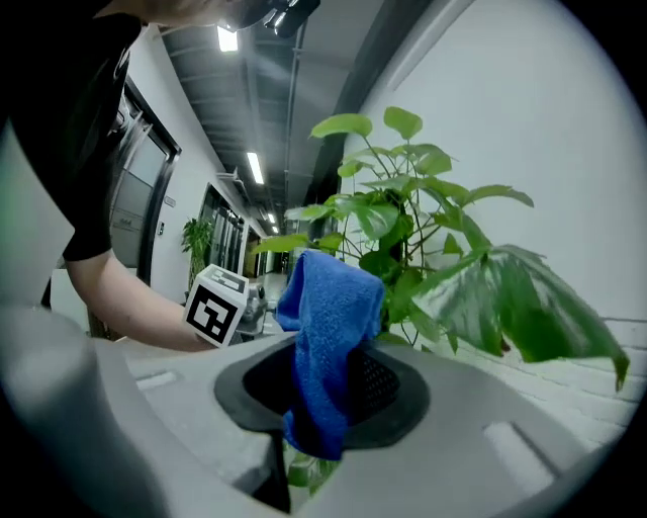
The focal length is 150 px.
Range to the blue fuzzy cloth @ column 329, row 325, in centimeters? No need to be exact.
around 8 cm

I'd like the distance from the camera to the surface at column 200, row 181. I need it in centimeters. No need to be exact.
around 232 cm

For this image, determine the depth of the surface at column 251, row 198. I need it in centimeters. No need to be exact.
around 442 cm

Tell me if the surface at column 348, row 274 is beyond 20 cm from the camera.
no

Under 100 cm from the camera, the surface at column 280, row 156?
no

